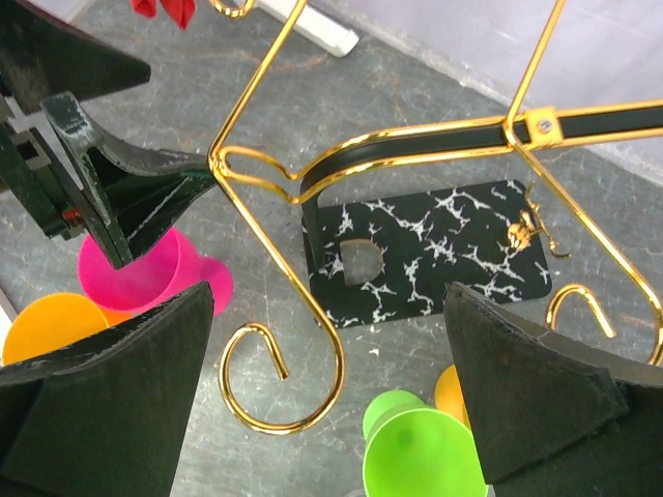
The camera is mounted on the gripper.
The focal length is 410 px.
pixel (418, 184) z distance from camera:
492 mm
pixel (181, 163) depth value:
201 mm
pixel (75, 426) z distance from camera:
69 mm
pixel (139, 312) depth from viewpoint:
311 mm
